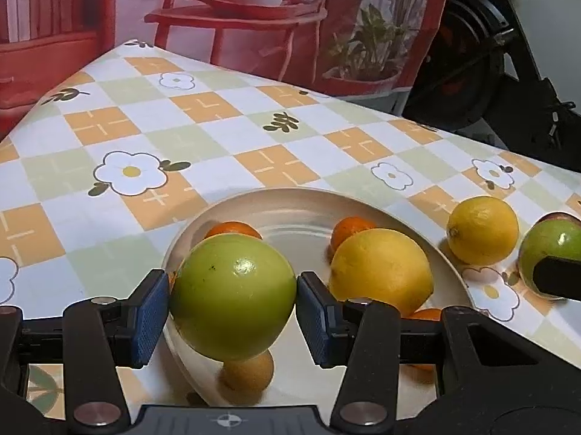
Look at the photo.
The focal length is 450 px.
In a left-right mirrored copy of this photo, which side shows the big lemon at <379, 270>, left or right? Answer in JSON.
=> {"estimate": "left"}
Suppose the lens faces north horizontally: is the big lemon at <379, 270> more to the west or east of the image centre? Answer in JSON.
=> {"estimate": "east"}
Would it be a mistake to say the big lemon at <379, 270> is farther from the camera than the yellow-green apple at <233, 298>? Answer in JSON.
=> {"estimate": "no"}
